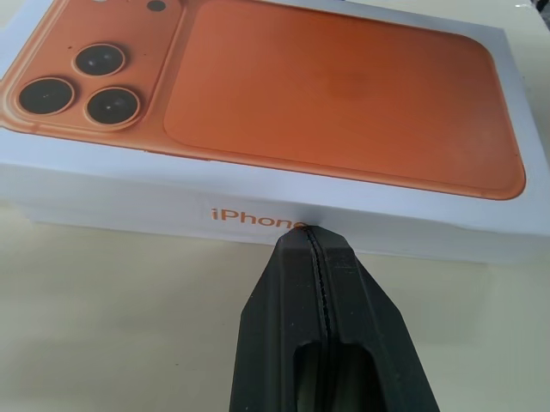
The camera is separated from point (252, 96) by 9.9 centimetres.
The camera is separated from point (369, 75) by 10.7 centimetres.
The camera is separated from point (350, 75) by 10.6 centimetres.
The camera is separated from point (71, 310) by 11.0 centimetres.
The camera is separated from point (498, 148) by 10.3 centimetres.
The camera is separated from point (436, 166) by 9.6 centimetres.
